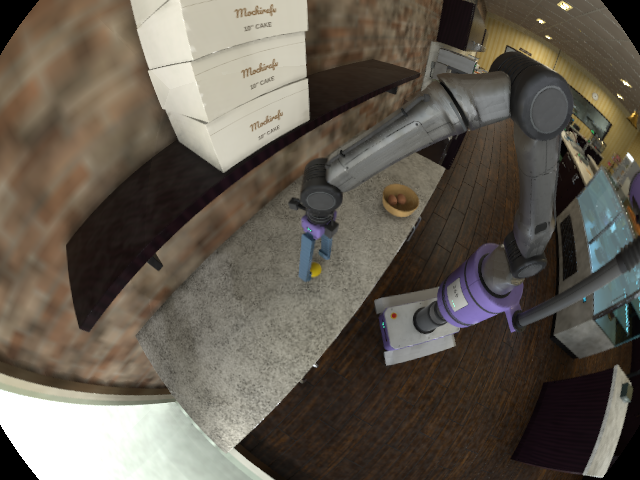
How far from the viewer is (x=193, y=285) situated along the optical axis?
0.817 metres

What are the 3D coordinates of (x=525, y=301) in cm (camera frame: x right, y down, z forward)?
(215.8, 64.6, 156.6)

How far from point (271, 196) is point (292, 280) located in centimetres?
43.7

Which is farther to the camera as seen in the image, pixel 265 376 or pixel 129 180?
pixel 265 376

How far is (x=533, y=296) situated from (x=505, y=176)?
6.653 ft

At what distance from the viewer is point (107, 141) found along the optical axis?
327 millimetres

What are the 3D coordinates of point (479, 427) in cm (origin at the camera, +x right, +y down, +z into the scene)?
(131.1, 154.1, 101.6)

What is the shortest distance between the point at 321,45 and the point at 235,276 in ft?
3.356

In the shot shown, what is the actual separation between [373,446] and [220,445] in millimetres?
1200

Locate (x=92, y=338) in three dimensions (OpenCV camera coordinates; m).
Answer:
(-0.874, 0.378, 0.469)

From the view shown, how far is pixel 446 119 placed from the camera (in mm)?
244

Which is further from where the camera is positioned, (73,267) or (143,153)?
(143,153)

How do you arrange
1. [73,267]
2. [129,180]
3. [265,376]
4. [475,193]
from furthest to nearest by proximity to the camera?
[475,193], [265,376], [129,180], [73,267]

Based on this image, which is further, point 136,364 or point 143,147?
point 136,364

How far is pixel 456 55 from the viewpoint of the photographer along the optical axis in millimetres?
1426

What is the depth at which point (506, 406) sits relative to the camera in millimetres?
1059

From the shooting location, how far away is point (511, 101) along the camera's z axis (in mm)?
185

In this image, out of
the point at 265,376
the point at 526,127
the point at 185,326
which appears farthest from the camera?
the point at 185,326

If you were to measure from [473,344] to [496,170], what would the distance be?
2.797m

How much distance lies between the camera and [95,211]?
14.57 inches

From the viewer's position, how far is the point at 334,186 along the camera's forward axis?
396 mm

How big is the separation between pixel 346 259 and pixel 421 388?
1.291 m

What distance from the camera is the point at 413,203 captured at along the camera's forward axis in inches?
39.18
